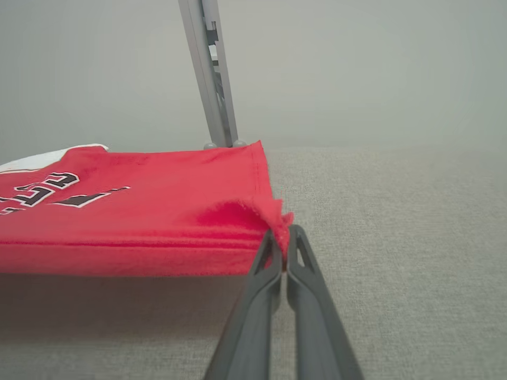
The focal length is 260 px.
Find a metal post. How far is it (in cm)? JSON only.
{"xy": [209, 79], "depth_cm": 59.6}
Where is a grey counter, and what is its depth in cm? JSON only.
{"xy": [418, 237], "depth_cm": 21.9}
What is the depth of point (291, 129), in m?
0.657
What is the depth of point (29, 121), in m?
0.679
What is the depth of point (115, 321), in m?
0.171
